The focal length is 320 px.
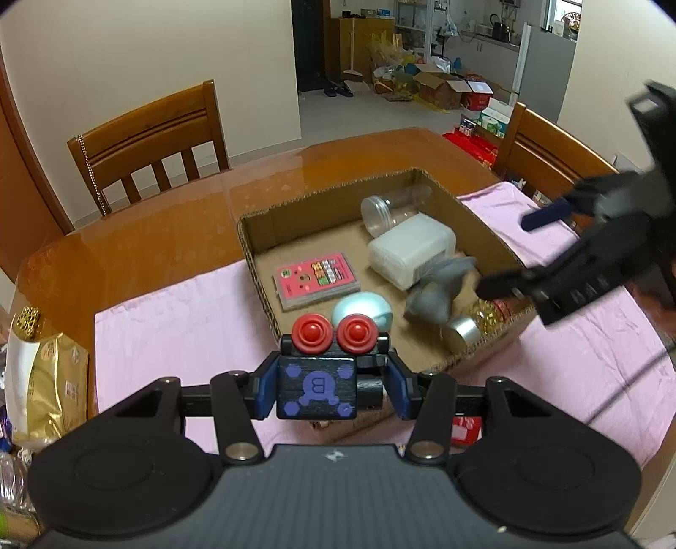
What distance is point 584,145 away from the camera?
0.420 metres

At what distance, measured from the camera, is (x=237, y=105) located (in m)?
1.698

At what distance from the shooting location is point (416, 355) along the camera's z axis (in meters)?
0.293

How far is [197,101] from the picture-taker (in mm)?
605

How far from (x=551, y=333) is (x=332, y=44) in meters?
3.849

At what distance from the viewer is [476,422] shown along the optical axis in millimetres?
233

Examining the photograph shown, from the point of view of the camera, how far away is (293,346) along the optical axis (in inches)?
5.39

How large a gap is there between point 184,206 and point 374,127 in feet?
7.462

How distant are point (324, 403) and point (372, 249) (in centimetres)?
23.6

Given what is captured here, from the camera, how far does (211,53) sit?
135.9cm

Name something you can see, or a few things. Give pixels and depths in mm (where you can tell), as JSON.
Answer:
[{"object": "red toy", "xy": [465, 431], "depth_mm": 231}, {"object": "cardboard box", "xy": [258, 262]}, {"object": "black toy robot block", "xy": [323, 372], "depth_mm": 128}, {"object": "cat", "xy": [440, 289], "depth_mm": 279}]

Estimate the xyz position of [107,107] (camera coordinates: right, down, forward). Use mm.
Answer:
(-1329, -1038, 1266)

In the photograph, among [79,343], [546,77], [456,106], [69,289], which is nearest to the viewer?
[79,343]

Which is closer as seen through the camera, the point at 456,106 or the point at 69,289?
the point at 69,289

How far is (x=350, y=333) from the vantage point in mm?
137

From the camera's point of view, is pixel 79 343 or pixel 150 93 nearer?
pixel 79 343

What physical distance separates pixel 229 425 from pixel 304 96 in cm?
353.5

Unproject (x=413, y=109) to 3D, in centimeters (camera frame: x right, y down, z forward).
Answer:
(77.6, -171.5, 267.4)
